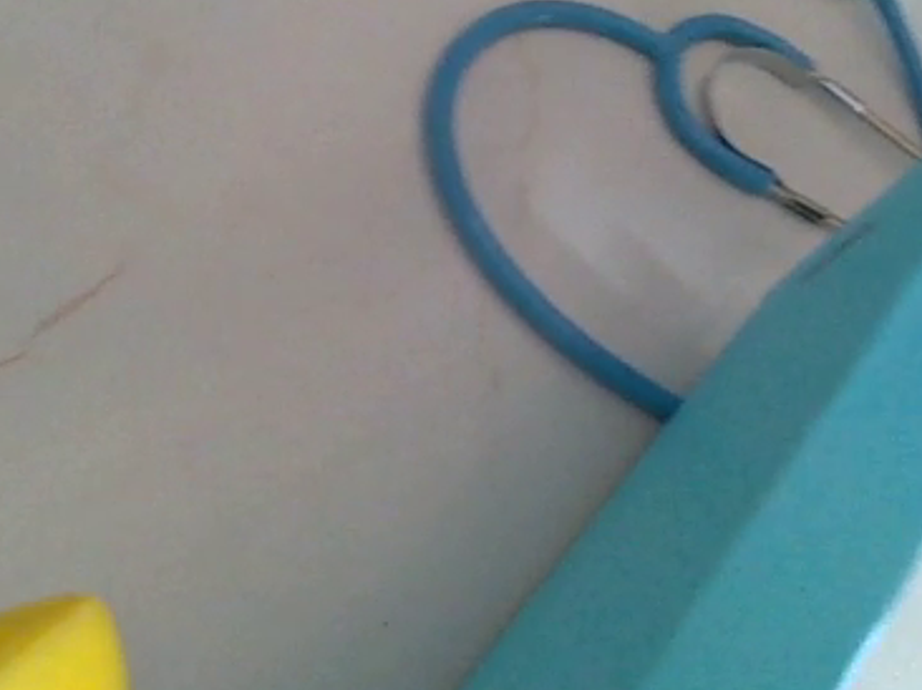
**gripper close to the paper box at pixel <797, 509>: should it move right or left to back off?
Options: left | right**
left

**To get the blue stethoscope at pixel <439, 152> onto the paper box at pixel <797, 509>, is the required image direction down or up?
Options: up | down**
down

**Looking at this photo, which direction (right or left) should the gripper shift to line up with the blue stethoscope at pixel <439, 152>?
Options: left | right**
left

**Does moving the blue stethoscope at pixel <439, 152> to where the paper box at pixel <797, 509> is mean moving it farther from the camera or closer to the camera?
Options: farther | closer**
closer

